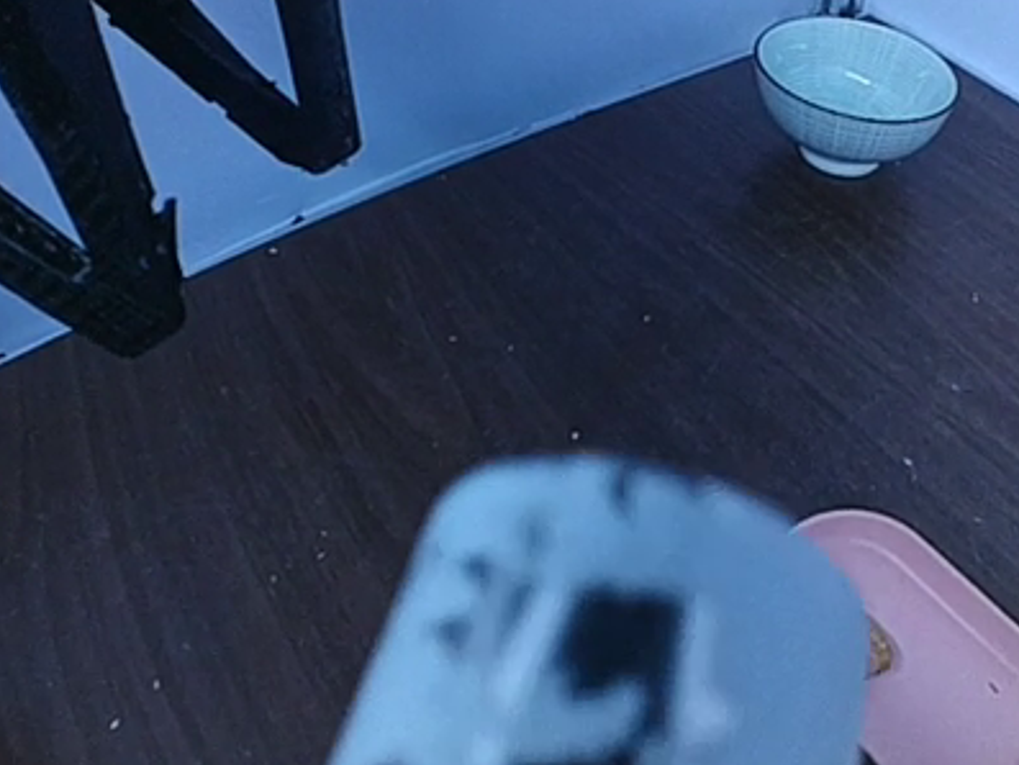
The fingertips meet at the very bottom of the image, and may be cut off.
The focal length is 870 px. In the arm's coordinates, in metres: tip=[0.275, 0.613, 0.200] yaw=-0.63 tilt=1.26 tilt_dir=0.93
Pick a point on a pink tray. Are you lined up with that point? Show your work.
Pink tray: at (971, 707)
Spot straight below the gripper: below the image
Error right in the image ≈ 0.122 m
Error up in the image ≈ 0.062 m
Image right, in the arm's axes = (cos(yaw), sin(yaw)) = (cos(-0.63), sin(-0.63)) = (0.808, -0.589)
Image up, in the arm's axes = (-sin(yaw), cos(yaw)) = (0.589, 0.808)
Move = error right * image right + error up * image up = 0.122 * (0.808, -0.589) + 0.062 * (0.589, 0.808) = (0.135, -0.022) m
Target = tip + move = (0.275, 0.613) + (0.135, -0.022) = (0.410, 0.591) m
Length of the move = sqrt(0.135^2 + (-0.022)^2) = 0.137 m
Lined up (within 0.02 m)? 0.137 >= 0.02, so no
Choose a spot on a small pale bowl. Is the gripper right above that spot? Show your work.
Small pale bowl: at (835, 73)
Spot straight below the gripper: below the image
Error right in the image ≈ 0.128 m
Error up in the image ≈ 0.404 m
Image right, in the arm's axes = (cos(yaw), sin(yaw)) = (cos(-0.63), sin(-0.63)) = (0.808, -0.589)
Image up, in the arm's axes = (-sin(yaw), cos(yaw)) = (0.589, 0.808)
Move = error right * image right + error up * image up = 0.128 * (0.808, -0.589) + 0.404 * (0.589, 0.808) = (0.341, 0.251) m
Target = tip + move = (0.275, 0.613) + (0.341, 0.251) = (0.616, 0.864) m
Length of the move = sqrt(0.341^2 + 0.251^2) = 0.423 m
Lined up (within 0.02 m)? 0.423 >= 0.02, so no
